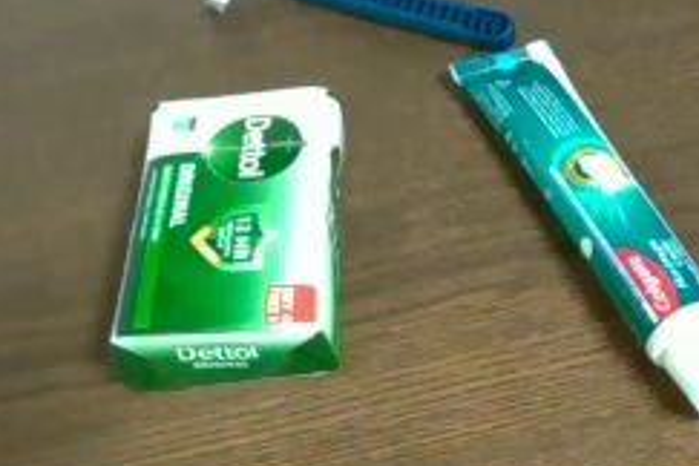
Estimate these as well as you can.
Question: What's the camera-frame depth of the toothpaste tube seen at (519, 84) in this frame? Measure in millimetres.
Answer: Around 293 millimetres.

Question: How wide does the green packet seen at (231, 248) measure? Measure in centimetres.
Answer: Somewhere near 5.6 centimetres.

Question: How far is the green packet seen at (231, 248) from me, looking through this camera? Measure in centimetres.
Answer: Around 24.6 centimetres.

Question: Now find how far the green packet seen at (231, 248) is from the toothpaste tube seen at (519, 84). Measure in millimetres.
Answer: Roughly 109 millimetres in a straight line.

